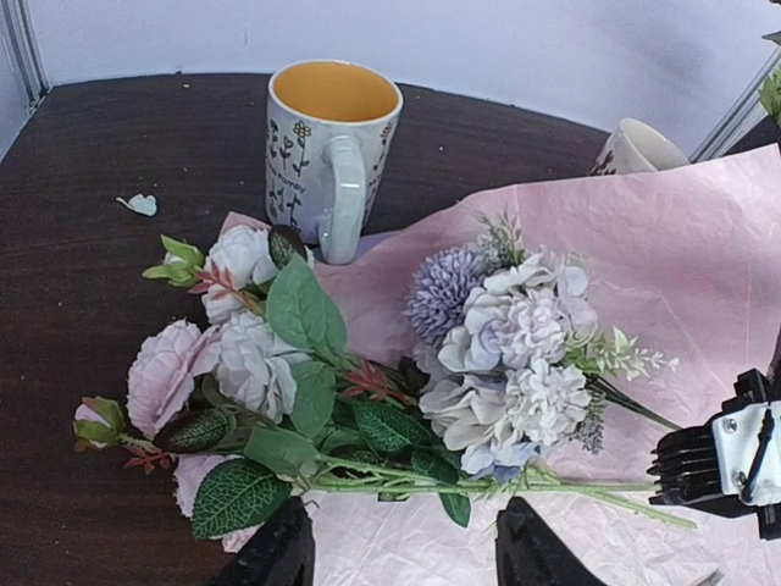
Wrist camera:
Relative to the gripper, is the cream mug located at (x=632, y=153) on the right?
Options: Yes | No

Yes

Is the cream mug located at (x=632, y=153) down or up from the paper located at (x=679, y=243) as it appears in the image?
Options: down | up

up

On which side of the paper located at (x=679, y=243) do the gripper's jaws appear in the photo, left or right?
Options: left | right

left

